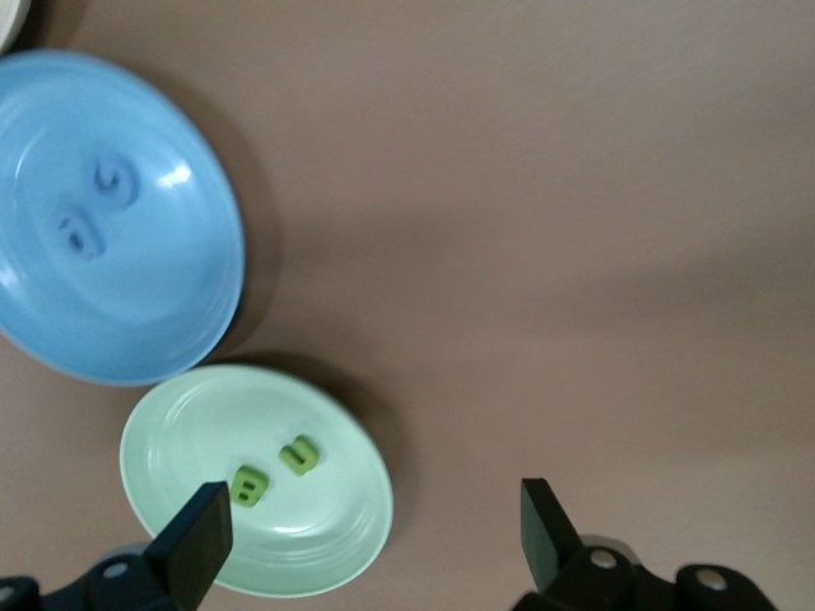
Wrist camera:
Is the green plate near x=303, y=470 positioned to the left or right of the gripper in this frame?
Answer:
left
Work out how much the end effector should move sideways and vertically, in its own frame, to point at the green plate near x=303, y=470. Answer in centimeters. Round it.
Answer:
left by 6 centimeters, down by 8 centimeters
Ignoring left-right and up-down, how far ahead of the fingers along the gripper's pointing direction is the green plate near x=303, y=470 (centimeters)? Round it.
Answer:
17 centimeters
